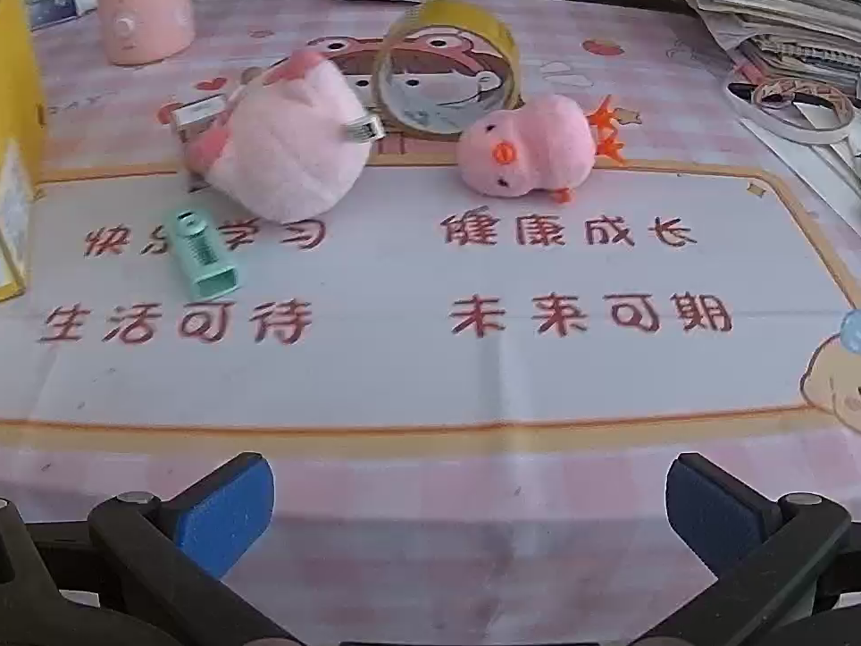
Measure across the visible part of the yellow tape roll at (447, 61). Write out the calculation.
Real span ≈ 9.2 cm
Edge pixels: (378, 103), (510, 33)
Span in pixels = √((510 − 378)² + (103 − 33)²) = 149 px
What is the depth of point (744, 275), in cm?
33.4
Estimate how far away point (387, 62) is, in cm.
39.5
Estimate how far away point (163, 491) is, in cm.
22.3
